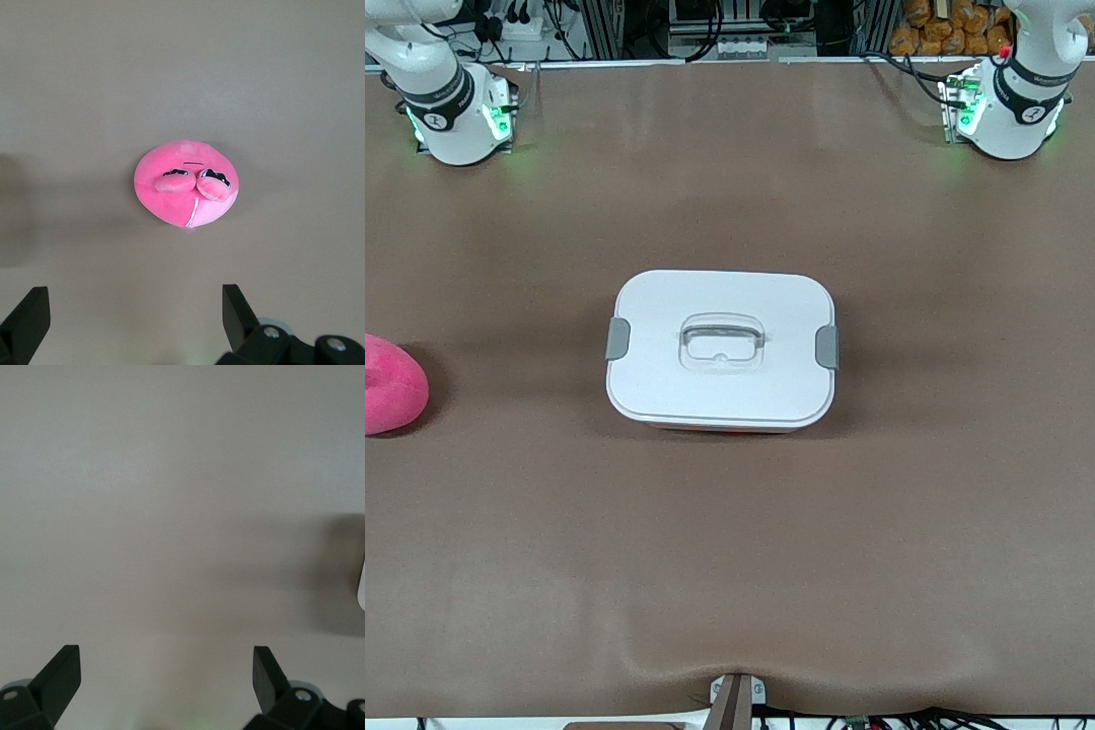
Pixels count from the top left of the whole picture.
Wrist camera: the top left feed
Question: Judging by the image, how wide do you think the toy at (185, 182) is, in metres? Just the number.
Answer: 0.169

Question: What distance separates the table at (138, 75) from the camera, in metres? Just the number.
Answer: 0.584

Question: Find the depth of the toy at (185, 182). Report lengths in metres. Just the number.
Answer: 0.436

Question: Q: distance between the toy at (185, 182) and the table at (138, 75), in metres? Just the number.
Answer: 0.271

